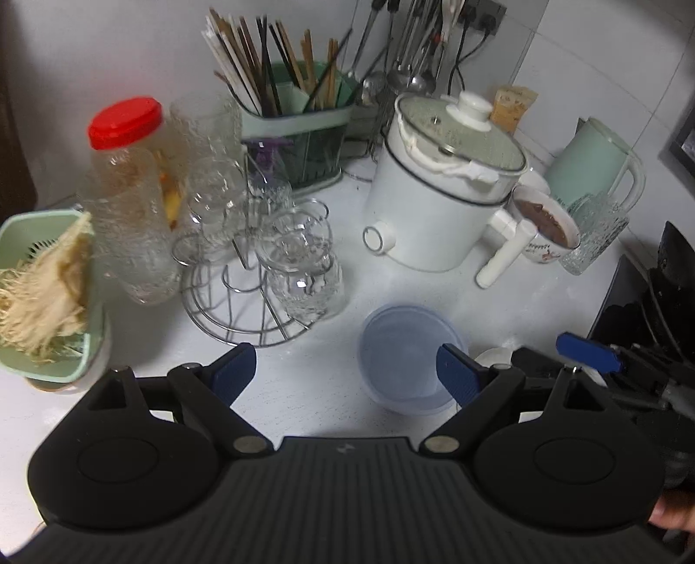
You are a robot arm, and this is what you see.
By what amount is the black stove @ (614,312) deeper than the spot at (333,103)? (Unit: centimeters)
9.0 centimetres
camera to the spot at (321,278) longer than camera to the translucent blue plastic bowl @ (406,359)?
nope
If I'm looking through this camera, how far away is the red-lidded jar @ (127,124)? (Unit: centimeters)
24.9 centimetres
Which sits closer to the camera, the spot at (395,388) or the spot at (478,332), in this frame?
the spot at (395,388)
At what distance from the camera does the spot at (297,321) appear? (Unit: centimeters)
33.7 centimetres
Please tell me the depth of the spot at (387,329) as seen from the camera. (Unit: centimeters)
34.0 centimetres
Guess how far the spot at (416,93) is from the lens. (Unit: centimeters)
36.6 centimetres
